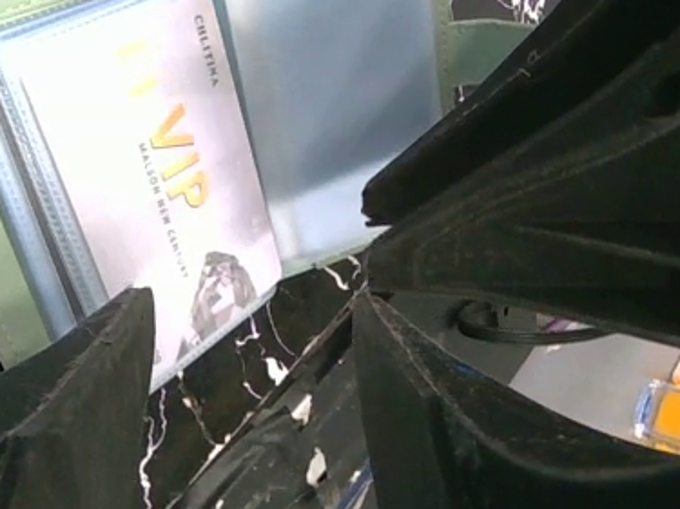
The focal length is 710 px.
**Question:** Say which is nearer to the lens: the spot at <586, 383> or the spot at <403, 67>.
**Answer:** spot at <403, 67>

**Question:** Say which is nearer to the lens: the spot at <470, 69> or the spot at <22, 444>.
**Answer:** spot at <22, 444>

**Question:** Estimate the distance between the camera and the spot at <318, 75>. Use millimeters. Just the number.
**Answer:** 200

**Question:** what is distance of the spot at <356, 35> to the camera
Use millimeters. Just the number.
**Answer:** 200

**Question:** If I'm looking through this camera, how far away is the spot at <171, 364> in millimeters? Just the number.
**Answer:** 186

